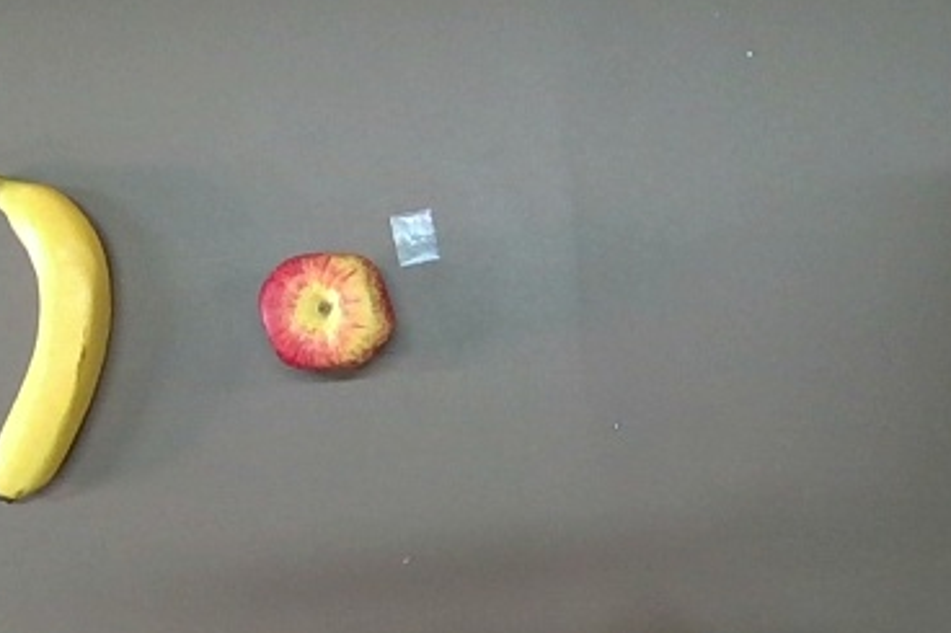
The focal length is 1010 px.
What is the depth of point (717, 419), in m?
0.583
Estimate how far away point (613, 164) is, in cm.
57.3
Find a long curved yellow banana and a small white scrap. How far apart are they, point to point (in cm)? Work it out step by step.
Long curved yellow banana: at (55, 231), depth ~ 56.6 cm
Small white scrap: at (412, 228), depth ~ 58.2 cm
Gap in the image plane ~ 20.2 cm
Depth gap = 58.2 - 56.6 = 1.6 cm
Total distance = sqrt(gap in the image plane**2 + depth gap**2) = sqrt(20.2**2 + 1.6**2) = 20.3 cm
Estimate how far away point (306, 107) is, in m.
0.579
